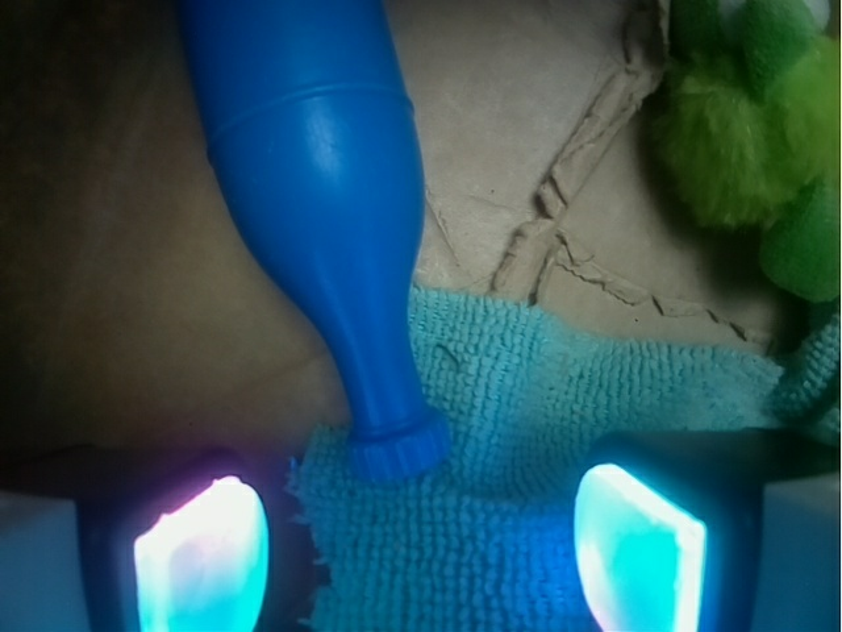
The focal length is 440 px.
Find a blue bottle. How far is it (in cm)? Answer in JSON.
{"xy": [305, 108], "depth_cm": 6.1}
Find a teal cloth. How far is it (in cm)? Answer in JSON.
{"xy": [463, 547], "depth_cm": 6.6}
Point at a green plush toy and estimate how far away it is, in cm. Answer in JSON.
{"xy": [746, 128], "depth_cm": 6.7}
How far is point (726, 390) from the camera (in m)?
0.087
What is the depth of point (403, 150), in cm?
6.6
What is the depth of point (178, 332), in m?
0.085
